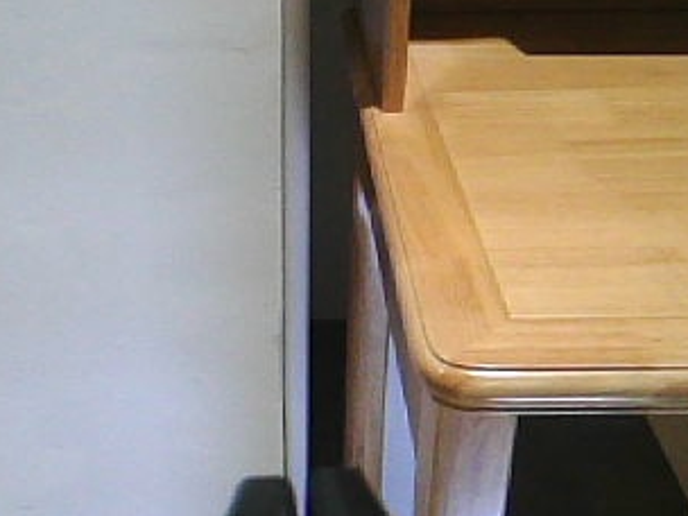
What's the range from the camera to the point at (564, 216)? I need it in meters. about 0.617m
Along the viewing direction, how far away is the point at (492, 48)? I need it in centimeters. about 85.2cm
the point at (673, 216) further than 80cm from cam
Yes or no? no
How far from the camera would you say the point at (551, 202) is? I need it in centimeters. about 63.1cm
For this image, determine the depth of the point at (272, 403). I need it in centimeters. about 84.4cm
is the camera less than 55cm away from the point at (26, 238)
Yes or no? no
